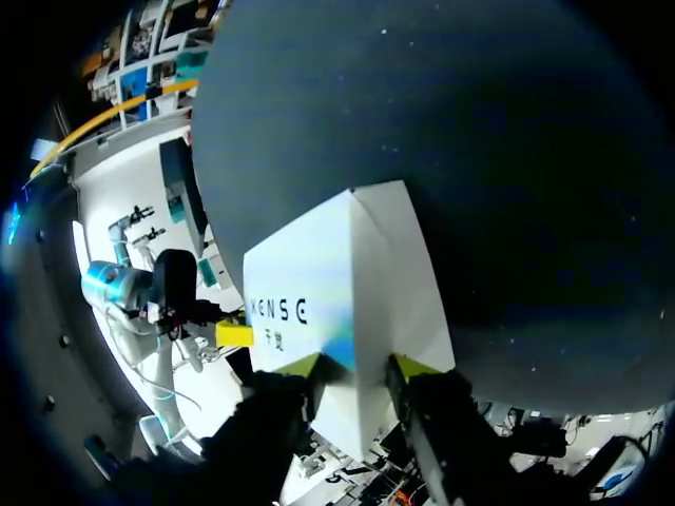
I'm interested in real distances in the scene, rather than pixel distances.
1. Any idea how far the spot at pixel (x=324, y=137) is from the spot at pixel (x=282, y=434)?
Around 7.0 inches.
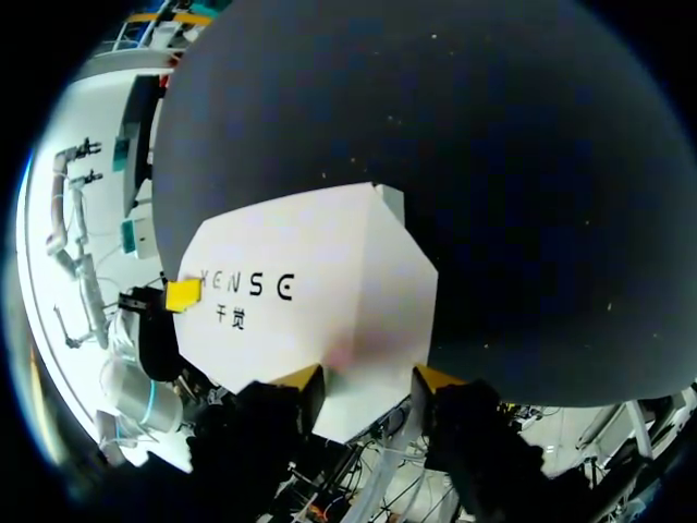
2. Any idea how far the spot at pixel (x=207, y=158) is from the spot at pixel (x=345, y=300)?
Around 11.8 inches.
